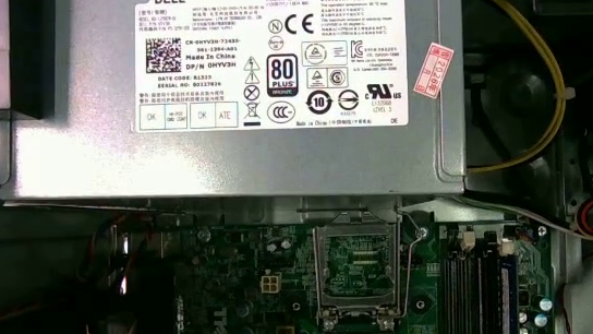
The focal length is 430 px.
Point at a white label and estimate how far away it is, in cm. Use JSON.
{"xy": [257, 56], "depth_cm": 12.2}
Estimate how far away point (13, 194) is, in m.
0.122
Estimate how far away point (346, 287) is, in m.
0.261
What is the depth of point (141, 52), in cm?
12.2
